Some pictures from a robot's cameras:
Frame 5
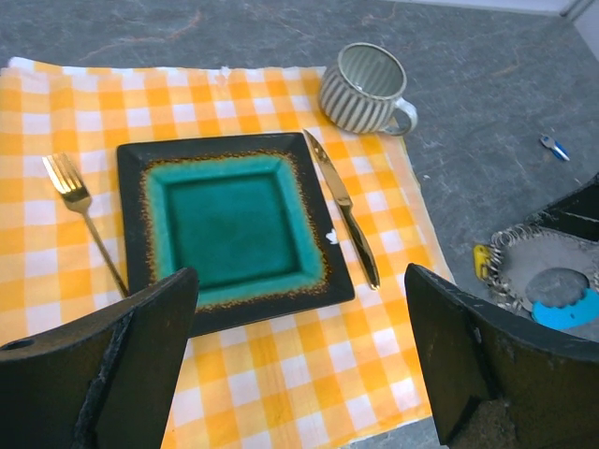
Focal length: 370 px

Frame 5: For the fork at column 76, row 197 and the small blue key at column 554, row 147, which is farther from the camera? small blue key
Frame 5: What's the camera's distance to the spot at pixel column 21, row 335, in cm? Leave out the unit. 30.4
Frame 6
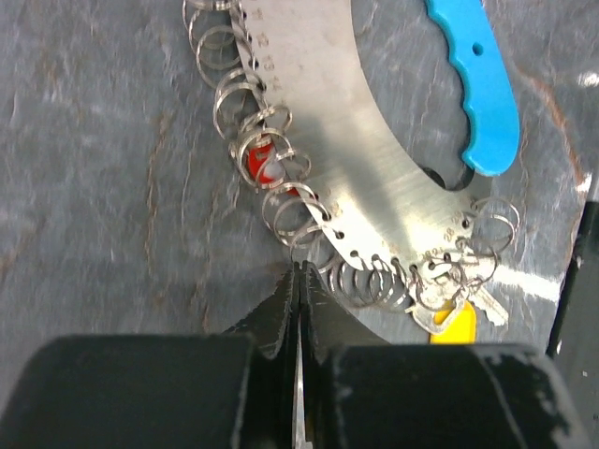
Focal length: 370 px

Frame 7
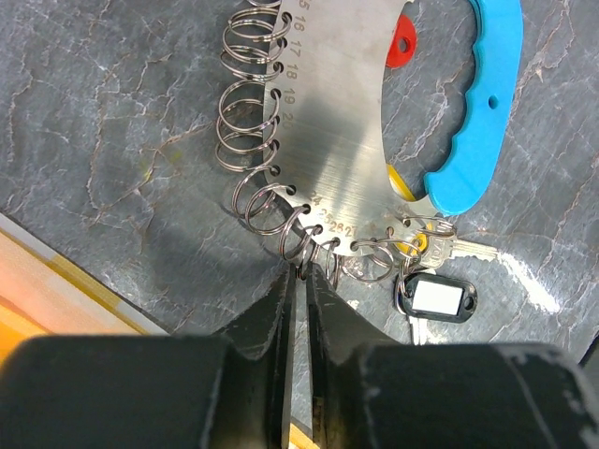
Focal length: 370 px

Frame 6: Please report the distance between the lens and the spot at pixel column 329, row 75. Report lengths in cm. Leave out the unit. 15.5
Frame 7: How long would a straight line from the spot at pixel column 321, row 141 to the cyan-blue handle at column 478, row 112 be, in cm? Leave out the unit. 8.2
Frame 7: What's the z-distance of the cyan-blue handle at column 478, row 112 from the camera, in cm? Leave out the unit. 17.3
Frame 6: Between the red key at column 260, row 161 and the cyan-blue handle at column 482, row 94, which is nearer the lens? red key
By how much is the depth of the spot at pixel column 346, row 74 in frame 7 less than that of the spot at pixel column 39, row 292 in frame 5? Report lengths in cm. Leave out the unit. 17.0
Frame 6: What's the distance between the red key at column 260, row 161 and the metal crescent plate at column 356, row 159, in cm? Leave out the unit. 4.1
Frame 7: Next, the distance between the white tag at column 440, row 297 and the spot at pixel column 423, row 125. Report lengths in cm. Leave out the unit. 8.3
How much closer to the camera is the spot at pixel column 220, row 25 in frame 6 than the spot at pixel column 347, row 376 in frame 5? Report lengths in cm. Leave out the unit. 20.9
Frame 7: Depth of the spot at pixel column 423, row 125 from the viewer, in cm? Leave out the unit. 17.0
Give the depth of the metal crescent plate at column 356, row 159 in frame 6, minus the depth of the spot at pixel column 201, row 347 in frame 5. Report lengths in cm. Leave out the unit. -17.8
